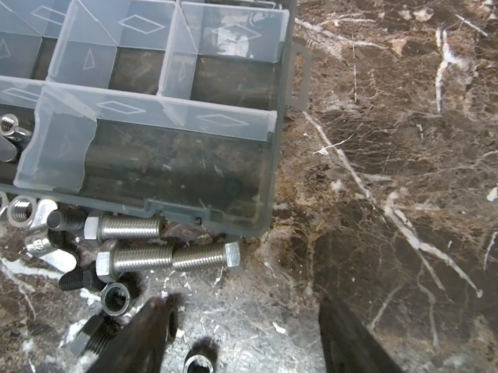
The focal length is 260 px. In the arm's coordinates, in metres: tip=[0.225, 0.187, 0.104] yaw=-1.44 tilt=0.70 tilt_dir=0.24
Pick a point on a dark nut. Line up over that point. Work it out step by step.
Dark nut: pixel (197, 371)
Where the gripper would land: (253, 268)
Offset right in the picture ~ -0.037 m
Offset up in the picture ~ -0.061 m
Picture right, in the arm's axes = (cos(yaw), sin(yaw)) = (cos(-1.44), sin(-1.44)) = (0.130, -0.991)
Picture up, in the arm's axes = (-sin(yaw), cos(yaw)) = (0.991, 0.130)
Move = offset right * picture right + offset up * picture up = -0.037 * (0.130, -0.991) + (-0.061) * (0.991, 0.130) = (-0.065, 0.029) m
Goal = tip + move = (0.225, 0.187) + (-0.065, 0.029) = (0.160, 0.216) m
Distance to move = sqrt((-0.065)**2 + 0.029**2) = 0.071 m
Lined up before the move (within 0.02 m)? 0.071 >= 0.02, so no
